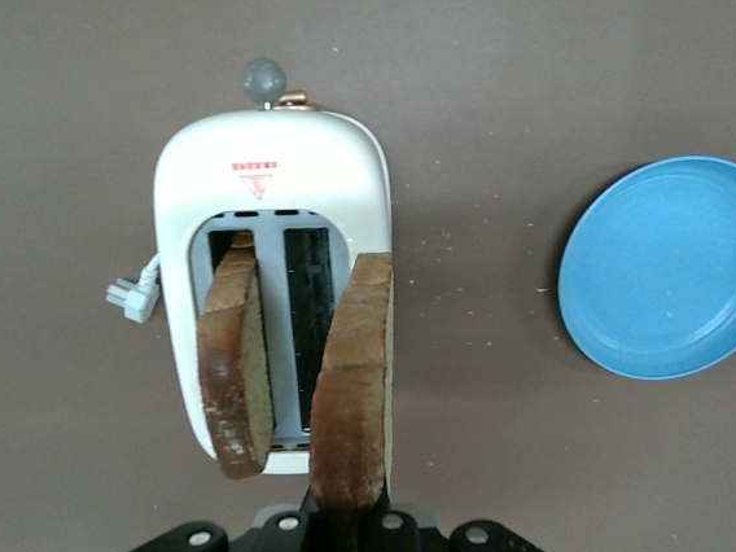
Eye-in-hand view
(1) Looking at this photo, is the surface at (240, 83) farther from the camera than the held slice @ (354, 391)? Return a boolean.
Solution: True
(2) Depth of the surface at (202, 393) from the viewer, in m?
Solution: Around 0.224 m
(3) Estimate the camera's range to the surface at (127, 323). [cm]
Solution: Around 46.2 cm
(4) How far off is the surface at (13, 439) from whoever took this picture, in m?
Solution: Around 0.498 m
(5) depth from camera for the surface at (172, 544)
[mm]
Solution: Around 107 mm
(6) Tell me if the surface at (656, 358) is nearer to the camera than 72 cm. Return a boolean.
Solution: True
